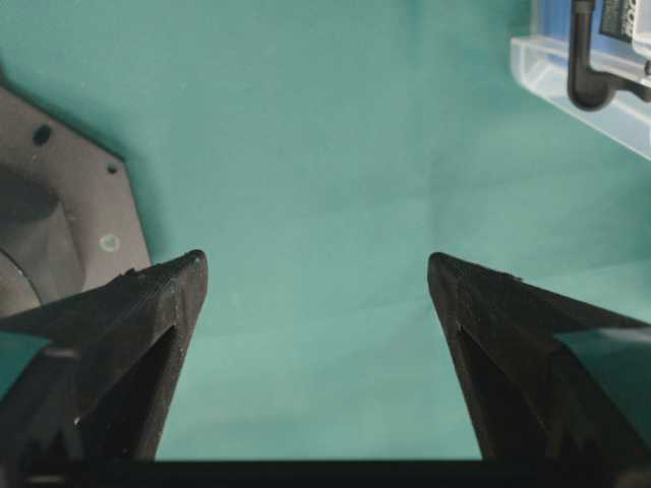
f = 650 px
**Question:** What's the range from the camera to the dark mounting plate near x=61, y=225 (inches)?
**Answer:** Approximately 14.9 in.

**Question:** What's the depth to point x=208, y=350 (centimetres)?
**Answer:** Approximately 44.5 cm.

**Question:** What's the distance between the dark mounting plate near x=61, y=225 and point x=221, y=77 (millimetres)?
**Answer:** Approximately 127 mm.

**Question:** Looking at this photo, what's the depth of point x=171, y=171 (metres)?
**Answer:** Approximately 0.386 m.

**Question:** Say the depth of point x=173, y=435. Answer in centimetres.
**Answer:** Approximately 47.3 cm.

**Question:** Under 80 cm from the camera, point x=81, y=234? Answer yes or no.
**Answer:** Yes.

